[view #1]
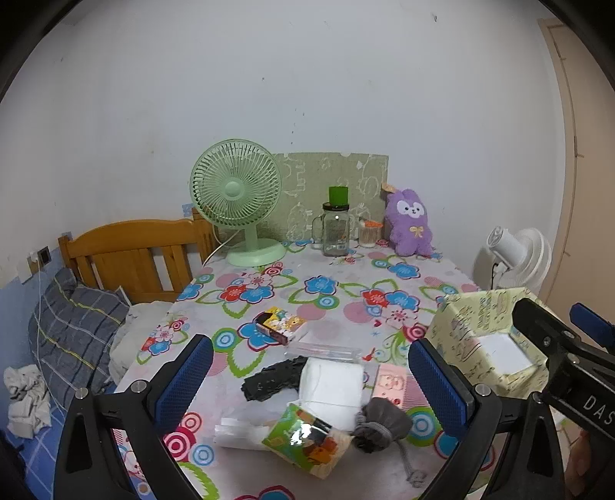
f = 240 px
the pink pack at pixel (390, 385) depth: 259mm
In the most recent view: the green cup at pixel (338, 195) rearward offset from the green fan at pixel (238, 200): 96mm
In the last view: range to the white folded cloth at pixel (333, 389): 235mm
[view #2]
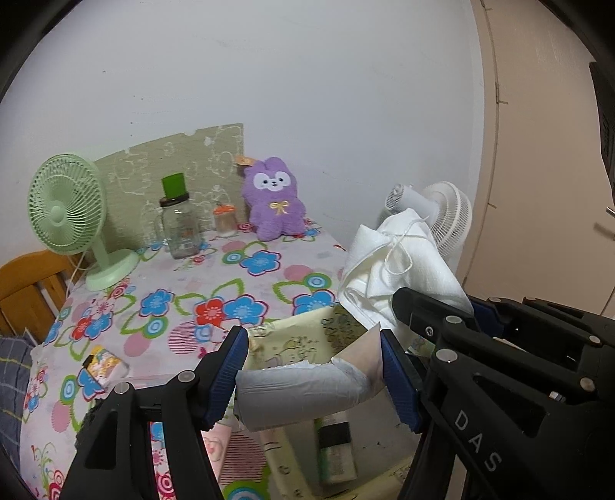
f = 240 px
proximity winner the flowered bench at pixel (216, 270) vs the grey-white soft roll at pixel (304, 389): The grey-white soft roll
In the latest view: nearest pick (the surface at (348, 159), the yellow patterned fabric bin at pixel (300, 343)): The yellow patterned fabric bin at pixel (300, 343)
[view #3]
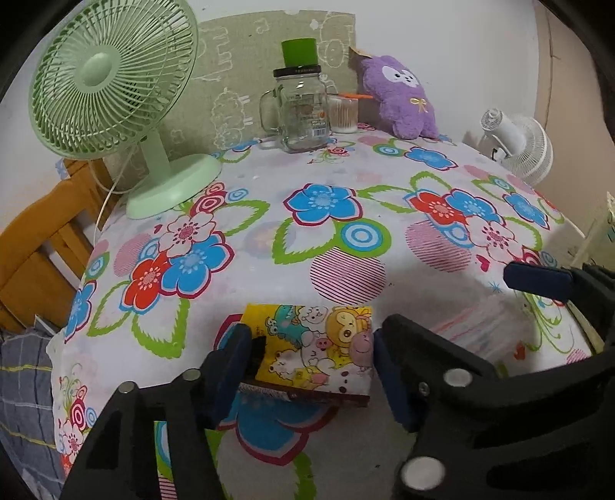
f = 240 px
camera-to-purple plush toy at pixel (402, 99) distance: 333mm
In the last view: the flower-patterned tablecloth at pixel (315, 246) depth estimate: 190mm
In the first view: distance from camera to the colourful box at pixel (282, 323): 364mm
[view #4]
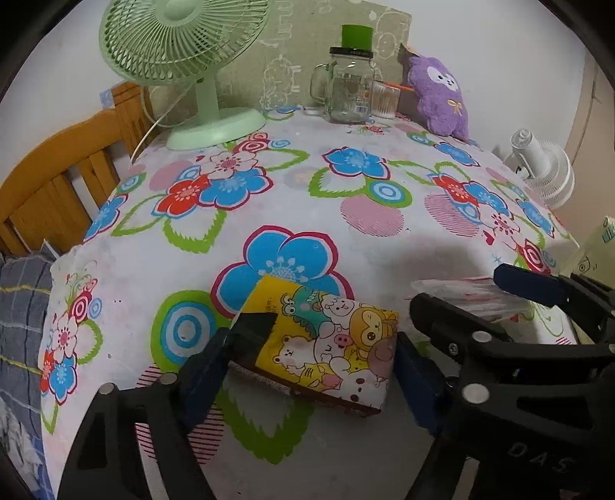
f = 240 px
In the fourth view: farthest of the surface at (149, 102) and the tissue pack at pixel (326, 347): The surface at (149, 102)
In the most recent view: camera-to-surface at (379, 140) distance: 301mm
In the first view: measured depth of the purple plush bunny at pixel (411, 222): 626mm
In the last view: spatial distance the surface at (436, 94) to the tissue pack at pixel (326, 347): 511mm
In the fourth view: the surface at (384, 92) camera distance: 353mm
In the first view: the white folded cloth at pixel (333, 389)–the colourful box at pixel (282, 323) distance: 153mm
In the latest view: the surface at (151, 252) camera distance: 155mm
